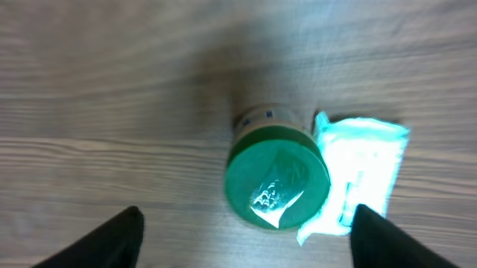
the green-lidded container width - 57 mm
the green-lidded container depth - 141 mm
